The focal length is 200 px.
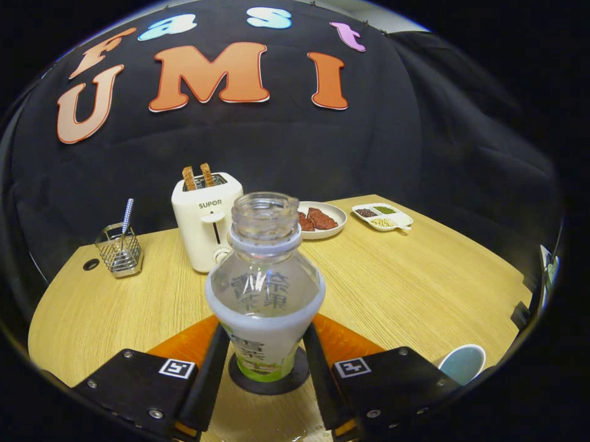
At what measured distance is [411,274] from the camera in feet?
1.131

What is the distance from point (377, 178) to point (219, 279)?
0.871 m

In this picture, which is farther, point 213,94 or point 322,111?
point 322,111

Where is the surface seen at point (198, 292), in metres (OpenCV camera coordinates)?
(-0.147, 0.127, 0.272)

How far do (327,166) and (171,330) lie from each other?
2.227 ft

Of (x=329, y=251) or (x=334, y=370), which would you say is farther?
(x=329, y=251)

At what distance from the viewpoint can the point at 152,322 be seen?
0.653 ft

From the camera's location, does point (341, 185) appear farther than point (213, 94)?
Yes

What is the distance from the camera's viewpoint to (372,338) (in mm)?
216

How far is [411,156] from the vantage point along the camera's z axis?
2.909ft

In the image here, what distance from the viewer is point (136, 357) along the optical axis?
0.049m

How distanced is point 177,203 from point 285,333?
0.247 meters

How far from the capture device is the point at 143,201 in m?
0.452

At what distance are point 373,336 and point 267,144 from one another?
0.582 metres

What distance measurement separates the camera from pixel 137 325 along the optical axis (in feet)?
0.605

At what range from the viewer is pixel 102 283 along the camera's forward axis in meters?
0.238

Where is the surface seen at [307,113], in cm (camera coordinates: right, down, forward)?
(5.2, -39.4, 57.1)

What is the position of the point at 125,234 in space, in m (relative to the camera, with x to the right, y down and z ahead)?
(-0.328, 0.026, 0.296)

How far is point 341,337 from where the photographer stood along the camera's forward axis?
99 mm

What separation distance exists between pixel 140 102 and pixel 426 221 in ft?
3.122

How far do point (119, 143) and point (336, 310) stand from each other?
0.663 meters

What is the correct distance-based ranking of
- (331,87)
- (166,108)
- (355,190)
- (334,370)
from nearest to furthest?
(334,370)
(166,108)
(331,87)
(355,190)

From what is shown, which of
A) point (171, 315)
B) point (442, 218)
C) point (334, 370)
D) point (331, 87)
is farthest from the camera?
point (442, 218)
